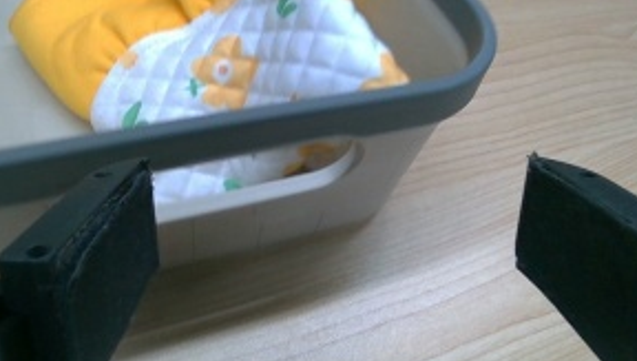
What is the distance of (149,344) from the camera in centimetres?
16.6

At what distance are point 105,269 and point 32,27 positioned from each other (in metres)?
0.18

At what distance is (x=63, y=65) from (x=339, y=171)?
0.421ft

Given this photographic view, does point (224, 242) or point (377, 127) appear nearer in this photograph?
point (377, 127)

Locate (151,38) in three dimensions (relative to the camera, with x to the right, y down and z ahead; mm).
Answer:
(-70, -59, 194)

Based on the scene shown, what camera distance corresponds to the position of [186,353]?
0.17 metres

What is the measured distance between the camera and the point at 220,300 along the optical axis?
18.0 cm

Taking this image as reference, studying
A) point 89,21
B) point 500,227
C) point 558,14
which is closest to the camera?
point 89,21

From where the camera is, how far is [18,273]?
0.200 ft

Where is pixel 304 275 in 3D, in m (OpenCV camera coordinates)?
(-0.006, 0.037, 0.191)

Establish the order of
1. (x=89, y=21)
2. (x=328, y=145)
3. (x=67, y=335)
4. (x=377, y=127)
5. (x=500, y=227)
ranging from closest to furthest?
(x=67, y=335) < (x=377, y=127) < (x=328, y=145) < (x=89, y=21) < (x=500, y=227)

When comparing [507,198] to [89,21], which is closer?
[89,21]

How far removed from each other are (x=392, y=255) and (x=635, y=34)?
0.27 metres

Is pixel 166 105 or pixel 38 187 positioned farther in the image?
pixel 166 105

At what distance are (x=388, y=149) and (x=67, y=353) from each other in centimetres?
11.0

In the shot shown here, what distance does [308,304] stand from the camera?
7.29 inches

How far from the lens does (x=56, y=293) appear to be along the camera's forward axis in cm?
6.2

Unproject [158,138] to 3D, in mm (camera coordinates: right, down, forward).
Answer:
(-36, -10, 107)

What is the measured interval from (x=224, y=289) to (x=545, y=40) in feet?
0.85

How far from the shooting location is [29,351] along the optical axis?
63 millimetres

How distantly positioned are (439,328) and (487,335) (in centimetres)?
1.9

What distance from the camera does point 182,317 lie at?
173 millimetres

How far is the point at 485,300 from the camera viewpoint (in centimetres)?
20.0
